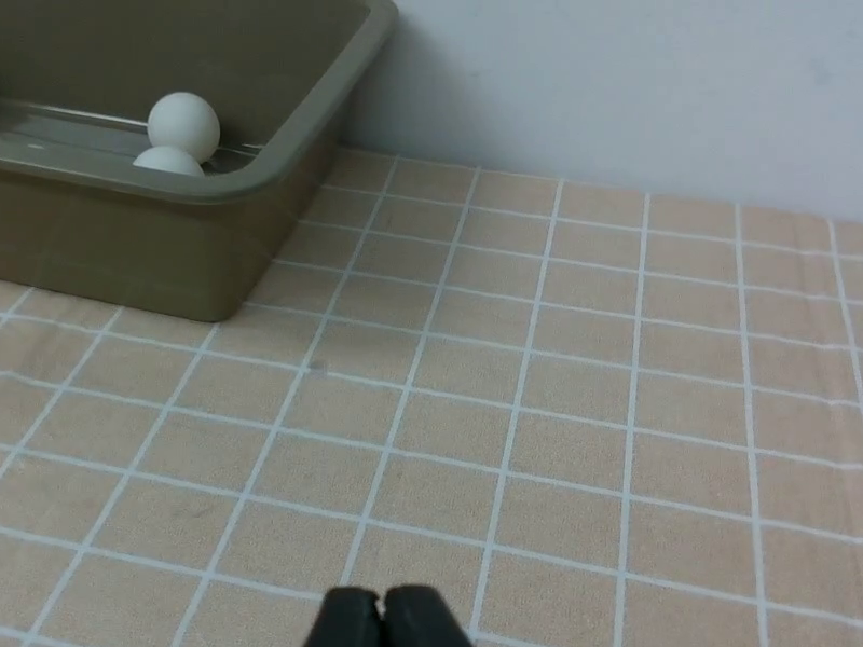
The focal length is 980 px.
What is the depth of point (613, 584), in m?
0.352
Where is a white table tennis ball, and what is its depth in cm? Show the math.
Location: (181, 122)
Edges: (150, 111), (219, 136)
Size in pixels = sqrt((219 - 150)^2 + (136 - 111)^2) = 73 px
True size ≈ 4.0 cm
Distance from the camera = focal length * true size / size in pixels = 980 * 4.0 / 73 = 53.7 cm
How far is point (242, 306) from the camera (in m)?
0.473
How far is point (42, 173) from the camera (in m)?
0.394
